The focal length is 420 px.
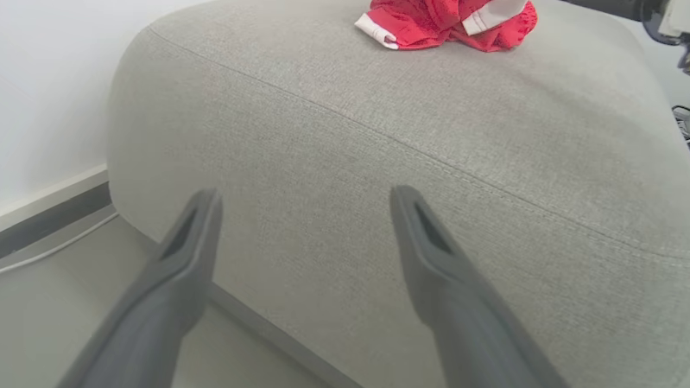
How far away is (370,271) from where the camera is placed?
31.3 centimetres

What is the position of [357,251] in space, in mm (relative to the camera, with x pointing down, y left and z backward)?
(42, -9, -313)

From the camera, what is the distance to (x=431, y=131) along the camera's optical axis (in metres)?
0.30

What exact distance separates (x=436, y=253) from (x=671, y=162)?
330 mm

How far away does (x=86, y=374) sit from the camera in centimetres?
5.8

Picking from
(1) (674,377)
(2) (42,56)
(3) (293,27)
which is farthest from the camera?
(2) (42,56)

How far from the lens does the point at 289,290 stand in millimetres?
359

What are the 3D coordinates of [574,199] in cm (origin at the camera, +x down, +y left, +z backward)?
(0.3, -14.6, -27.5)

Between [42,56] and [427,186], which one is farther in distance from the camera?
[42,56]

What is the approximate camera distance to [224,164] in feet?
1.13

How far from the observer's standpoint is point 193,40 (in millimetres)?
354

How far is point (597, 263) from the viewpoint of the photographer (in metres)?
0.26

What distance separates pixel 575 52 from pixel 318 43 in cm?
29.2

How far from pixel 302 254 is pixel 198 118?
0.14 meters

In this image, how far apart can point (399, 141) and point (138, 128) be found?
0.809ft

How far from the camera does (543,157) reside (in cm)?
29.2

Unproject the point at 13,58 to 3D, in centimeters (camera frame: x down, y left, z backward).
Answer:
(-14.9, 36.4, -42.1)

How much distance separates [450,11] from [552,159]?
6.32 inches

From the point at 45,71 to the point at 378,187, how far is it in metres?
0.43

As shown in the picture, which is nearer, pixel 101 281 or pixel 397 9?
pixel 397 9

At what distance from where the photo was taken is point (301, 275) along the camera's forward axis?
0.34m

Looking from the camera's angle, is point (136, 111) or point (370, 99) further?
point (136, 111)

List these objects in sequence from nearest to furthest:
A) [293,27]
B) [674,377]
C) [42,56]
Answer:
[674,377], [293,27], [42,56]
